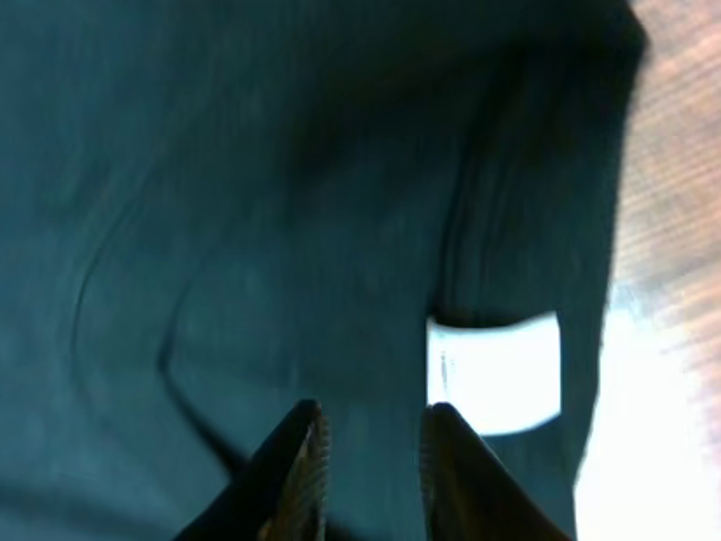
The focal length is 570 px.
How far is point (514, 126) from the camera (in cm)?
15.5
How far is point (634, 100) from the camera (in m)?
0.150
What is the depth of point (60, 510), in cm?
23.0
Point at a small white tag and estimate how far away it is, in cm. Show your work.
Location: (494, 363)
Endpoints: (429, 379), (559, 372)
Size in pixels = √((559 - 429)² + (379 - 372)²) = 130 px
Actual size ≈ 4.1 cm
Distance from the camera = focal length · actual size / size in pixels = 570 · 4.1 / 130 = 18.0 cm
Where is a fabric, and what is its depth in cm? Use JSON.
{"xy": [220, 140], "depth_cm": 16.7}
